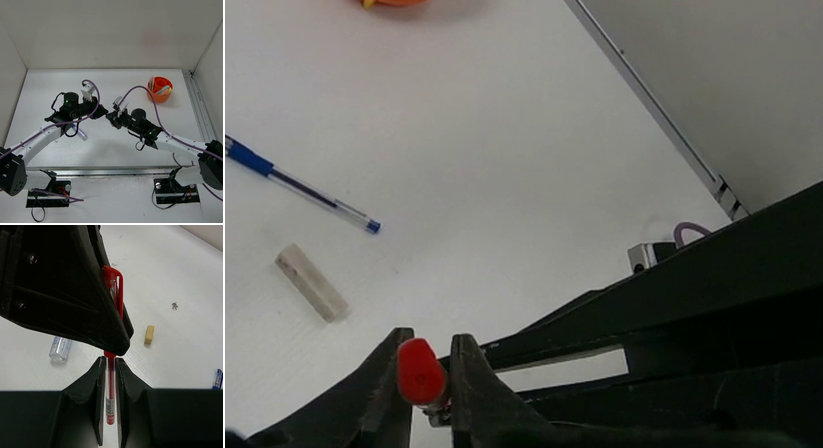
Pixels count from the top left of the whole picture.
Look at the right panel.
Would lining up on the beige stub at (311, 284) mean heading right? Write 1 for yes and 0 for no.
0
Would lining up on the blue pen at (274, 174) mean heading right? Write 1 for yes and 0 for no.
0
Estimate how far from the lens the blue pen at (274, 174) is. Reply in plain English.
Looks like 14.0 in.
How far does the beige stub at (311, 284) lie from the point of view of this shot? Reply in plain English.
Close to 13.0 in.
